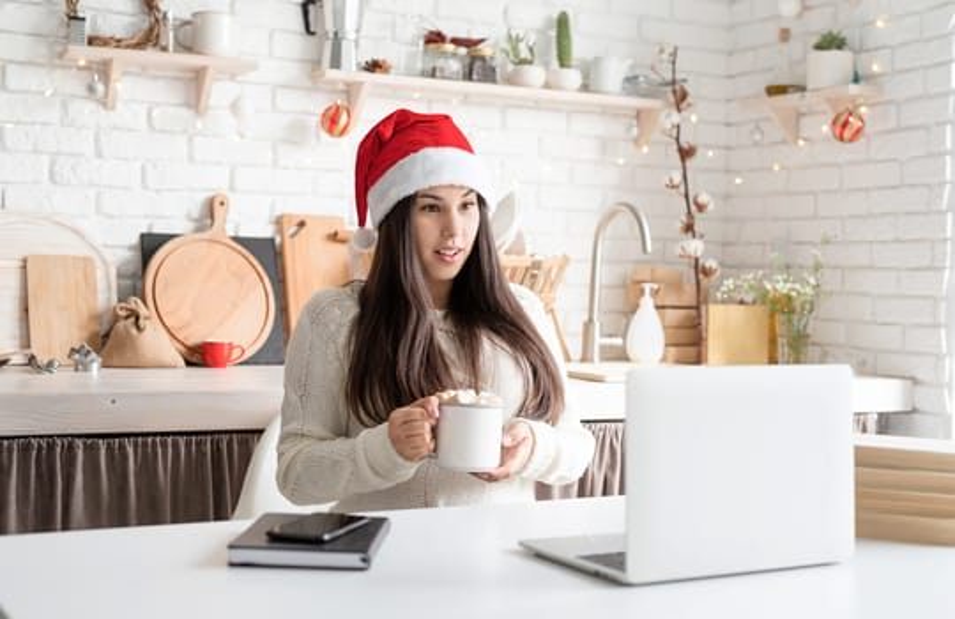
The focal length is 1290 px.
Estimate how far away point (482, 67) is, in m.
4.18
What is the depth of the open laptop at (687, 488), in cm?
151.3
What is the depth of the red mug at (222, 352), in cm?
376.0
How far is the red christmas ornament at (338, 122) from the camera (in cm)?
397.9
